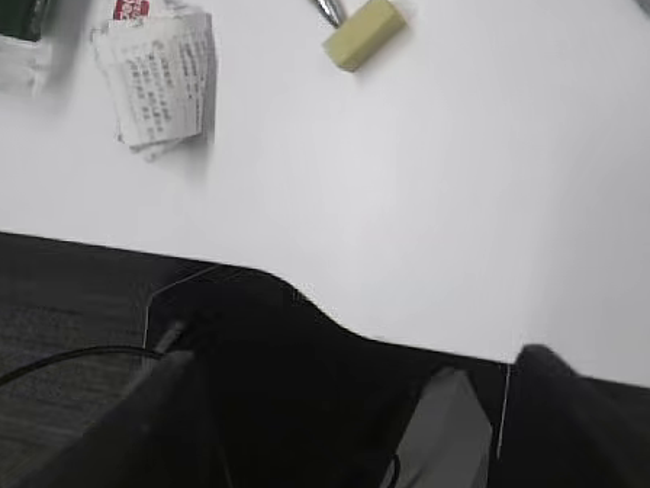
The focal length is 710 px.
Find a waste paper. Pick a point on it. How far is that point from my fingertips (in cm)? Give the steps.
Where the fingertips would meet: pixel (357, 406), depth ≈ 12.1 cm
Waste paper: pixel (158, 79), depth ≈ 29.6 cm
Forward = object depth − fingertip depth = 29.6 − 12.1 = 17.5 cm
Right of the fingertips ≈ -8.4 cm
Down from the fingertips ≈ -9.9 cm
Straight-line distance = √(forward² + right² + down²) = √(17.5² + (-8.4)² + (-9.9)²) = 21.8 cm
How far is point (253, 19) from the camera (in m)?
0.310
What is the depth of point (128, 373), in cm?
127.6
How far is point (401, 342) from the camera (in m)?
0.316
